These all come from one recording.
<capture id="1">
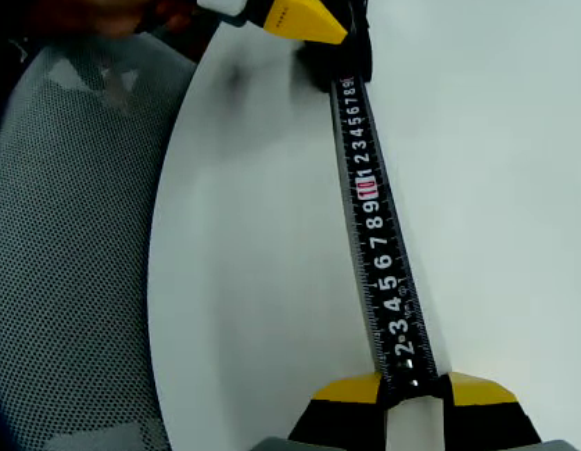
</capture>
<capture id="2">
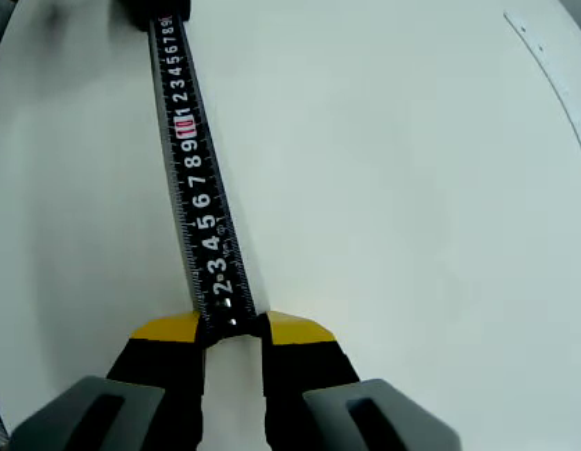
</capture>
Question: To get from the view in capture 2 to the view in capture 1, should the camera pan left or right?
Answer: Left

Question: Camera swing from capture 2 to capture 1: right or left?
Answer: Left

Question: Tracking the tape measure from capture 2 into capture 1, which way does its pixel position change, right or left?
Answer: Right

